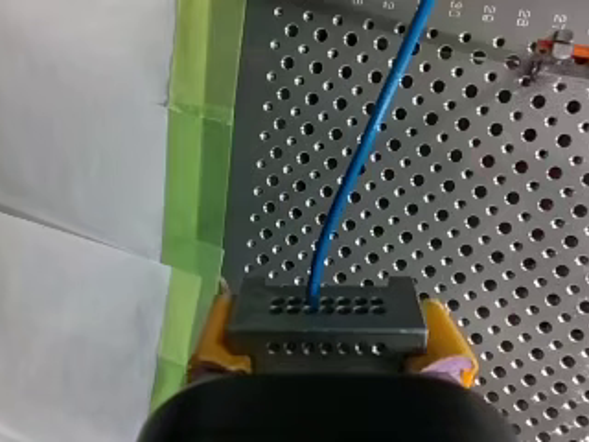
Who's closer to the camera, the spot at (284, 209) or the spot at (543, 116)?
The spot at (543, 116) is closest.
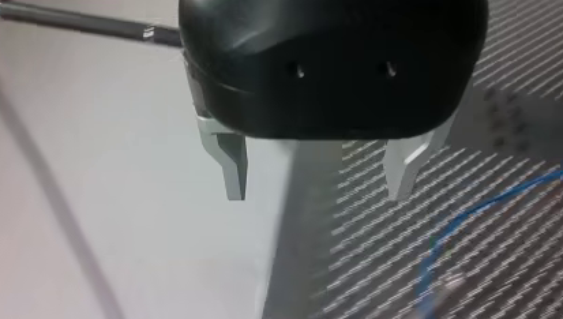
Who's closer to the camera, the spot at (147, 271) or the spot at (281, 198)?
The spot at (147, 271) is closest.
